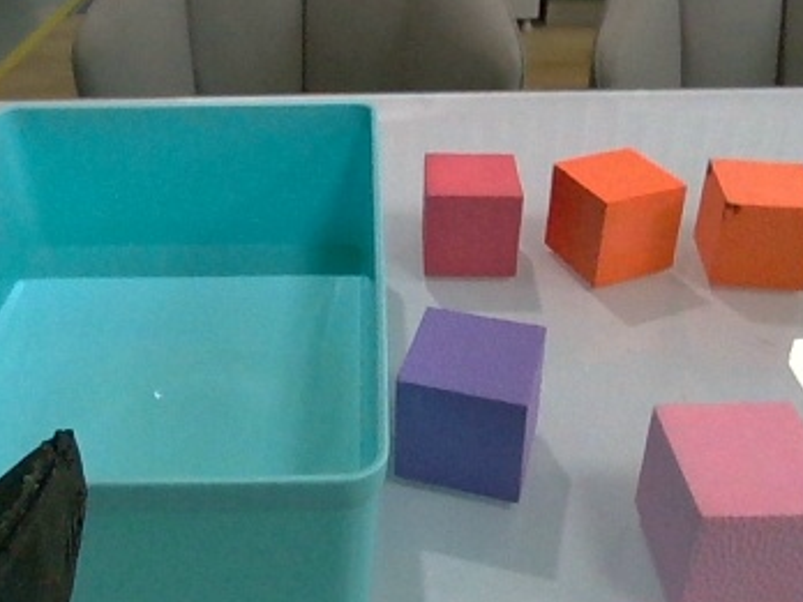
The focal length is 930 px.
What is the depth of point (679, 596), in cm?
36.0
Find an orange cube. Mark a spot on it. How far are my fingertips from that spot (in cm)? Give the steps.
Where the fingertips would meet: at (431, 424), depth ≈ 10.2 cm
Orange cube: at (762, 211), depth ≈ 53.6 cm
Ahead = object depth − fingertip depth = 53.6 − 10.2 = 43.4 cm
Right of the fingertips ≈ 23.2 cm
Down from the fingertips ≈ -3.2 cm
Distance = √(ahead² + right² + down²) = √(43.4² + 23.2² + (-3.2)²) = 49.3 cm
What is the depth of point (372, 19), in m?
1.013
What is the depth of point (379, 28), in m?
1.013
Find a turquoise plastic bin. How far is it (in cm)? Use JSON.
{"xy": [148, 280], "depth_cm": 58.0}
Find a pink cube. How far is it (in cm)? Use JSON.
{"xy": [744, 538], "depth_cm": 33.7}
